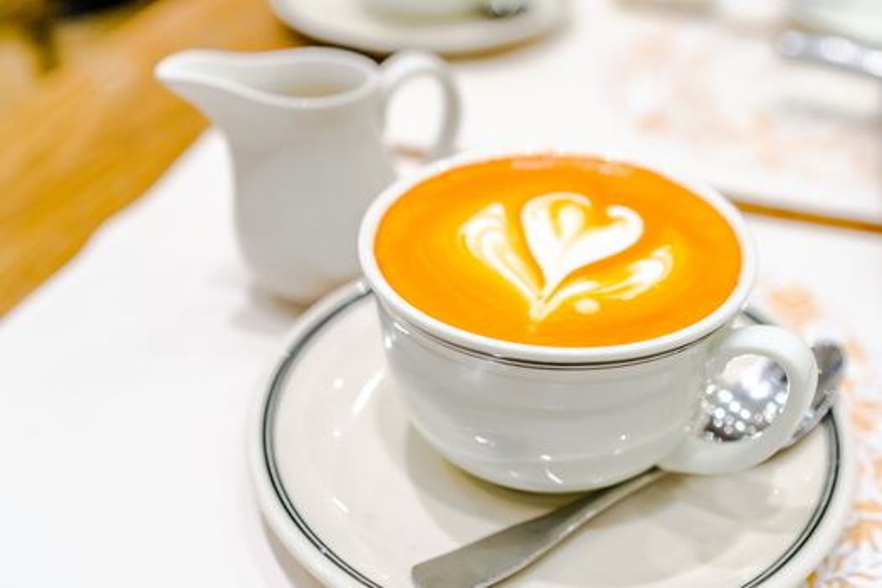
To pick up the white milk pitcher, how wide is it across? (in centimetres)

roughly 7.0 centimeters

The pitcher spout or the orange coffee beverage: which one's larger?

the orange coffee beverage

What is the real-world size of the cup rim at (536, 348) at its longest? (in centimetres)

roughly 9.8 centimeters

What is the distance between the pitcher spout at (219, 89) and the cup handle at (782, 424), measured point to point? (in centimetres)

roughly 19.0 centimeters

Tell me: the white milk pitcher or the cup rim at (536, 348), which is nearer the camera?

the cup rim

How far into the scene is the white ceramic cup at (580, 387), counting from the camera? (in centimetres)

roughly 33.8 centimeters

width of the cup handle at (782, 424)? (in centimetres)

roughly 2.7 centimeters

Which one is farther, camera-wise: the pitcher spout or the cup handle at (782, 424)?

the pitcher spout

